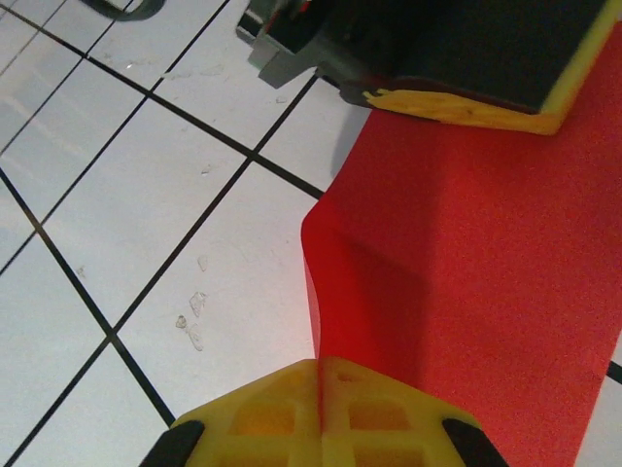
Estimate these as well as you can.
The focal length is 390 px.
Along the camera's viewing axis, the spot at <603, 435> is 0.09 m out.
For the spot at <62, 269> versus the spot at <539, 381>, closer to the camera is the spot at <539, 381>.
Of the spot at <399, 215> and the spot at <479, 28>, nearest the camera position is the spot at <479, 28>.
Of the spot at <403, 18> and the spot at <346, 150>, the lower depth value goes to the spot at <403, 18>.
